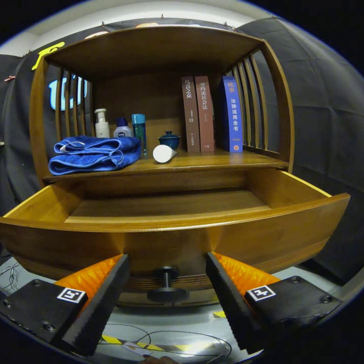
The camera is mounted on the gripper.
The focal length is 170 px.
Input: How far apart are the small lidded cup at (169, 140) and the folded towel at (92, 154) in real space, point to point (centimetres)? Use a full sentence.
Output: Between the small lidded cup at (169, 140) and the folded towel at (92, 154), the distance is 26.0 cm.
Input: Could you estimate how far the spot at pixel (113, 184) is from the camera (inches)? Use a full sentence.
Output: The z-distance from the camera to the spot at pixel (113, 184) is 16.7 in.
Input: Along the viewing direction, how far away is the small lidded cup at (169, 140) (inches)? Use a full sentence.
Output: From the viewpoint of this photo, the small lidded cup at (169, 140) is 19.2 in away.
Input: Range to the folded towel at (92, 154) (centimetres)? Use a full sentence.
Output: From the lens, the folded towel at (92, 154) is about 27.8 cm away.
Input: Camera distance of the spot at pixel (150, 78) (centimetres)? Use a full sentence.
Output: From the lens, the spot at pixel (150, 78) is about 50.9 cm away.
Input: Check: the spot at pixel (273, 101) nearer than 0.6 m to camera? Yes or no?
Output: no
